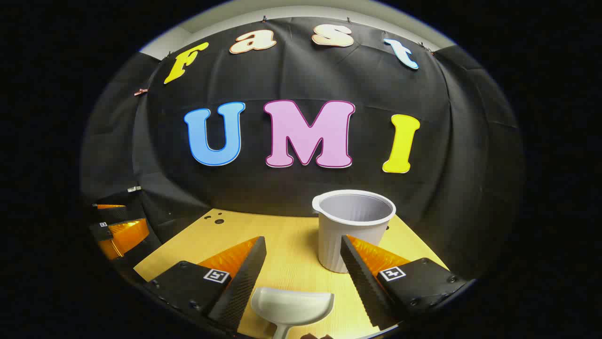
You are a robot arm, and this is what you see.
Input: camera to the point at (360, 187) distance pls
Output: 0.610m
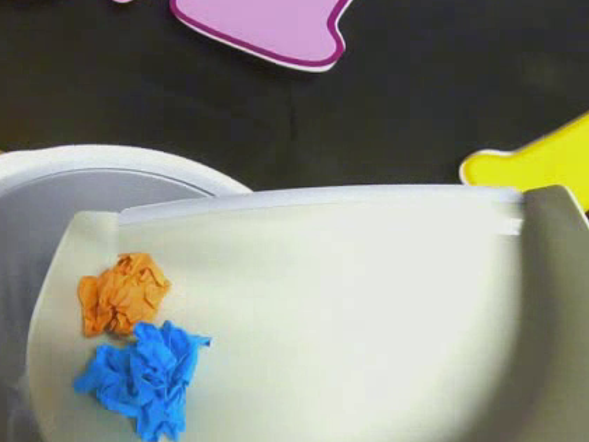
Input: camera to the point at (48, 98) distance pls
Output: 0.354m
